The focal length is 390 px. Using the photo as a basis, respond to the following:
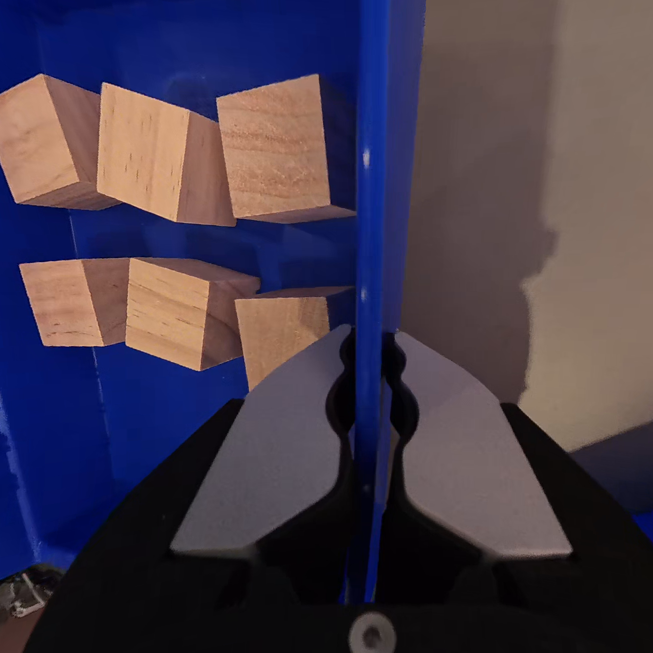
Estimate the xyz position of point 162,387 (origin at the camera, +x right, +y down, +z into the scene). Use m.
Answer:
(-0.088, 0.036, 0.228)

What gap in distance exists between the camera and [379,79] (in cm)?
7.9

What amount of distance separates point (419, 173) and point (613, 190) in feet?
0.28

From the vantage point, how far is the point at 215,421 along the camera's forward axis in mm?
89

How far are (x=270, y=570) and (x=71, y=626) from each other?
0.03 metres

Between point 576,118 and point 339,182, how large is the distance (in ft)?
0.37

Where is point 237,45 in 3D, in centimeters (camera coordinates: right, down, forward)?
(-3.2, -10.8, 17.3)

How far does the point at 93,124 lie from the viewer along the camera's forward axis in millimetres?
185

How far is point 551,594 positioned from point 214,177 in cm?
16.9

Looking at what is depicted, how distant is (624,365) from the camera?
0.17 m

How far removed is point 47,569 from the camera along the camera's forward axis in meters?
1.63

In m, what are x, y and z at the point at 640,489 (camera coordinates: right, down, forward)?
(0.162, 0.084, 0.174)

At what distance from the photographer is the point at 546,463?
0.233 feet

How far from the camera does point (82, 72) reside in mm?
202

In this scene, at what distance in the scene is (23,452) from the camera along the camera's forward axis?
21.8 cm

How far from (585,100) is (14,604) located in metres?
2.46

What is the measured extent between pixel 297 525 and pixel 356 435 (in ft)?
0.11

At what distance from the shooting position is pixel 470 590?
51mm
